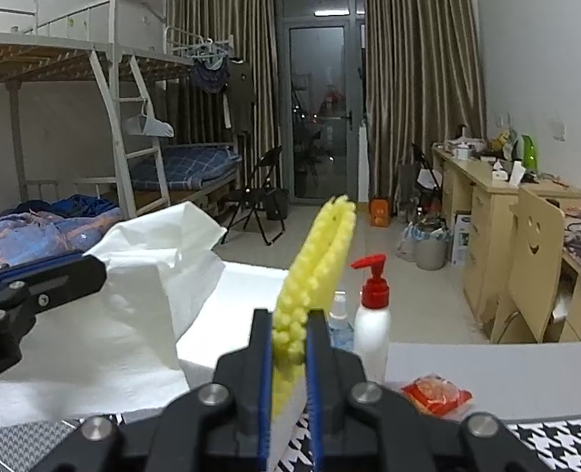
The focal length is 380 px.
the spot at (227, 242) distance from lens:
3.13 m
the spot at (443, 102) distance from lens:
3.33 m
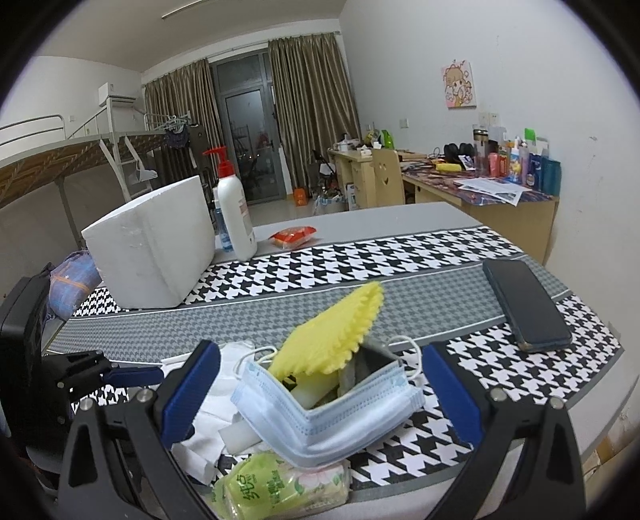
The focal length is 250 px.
the spot at (481, 352) distance from lens:
0.18 m
the spot at (403, 350) distance from lens:
0.21 m
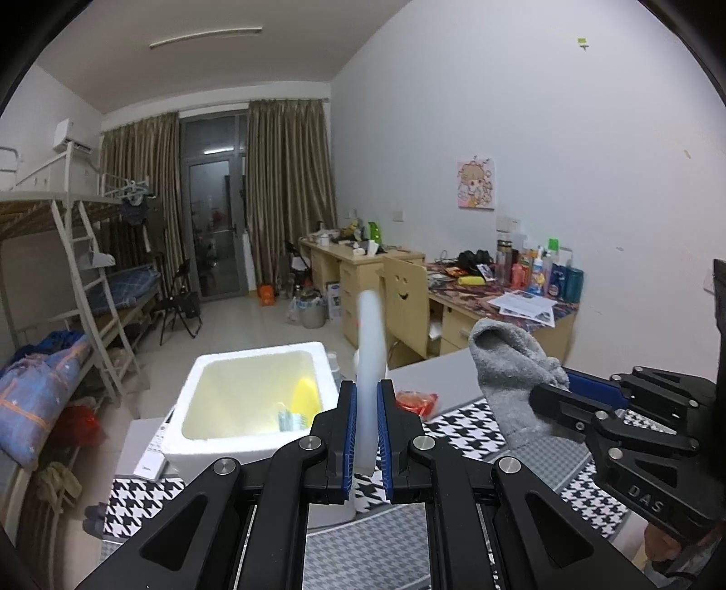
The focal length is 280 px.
the spot at (273, 344) distance from lens:
2.31 m
the spot at (462, 213) distance from lens:
1.59 m
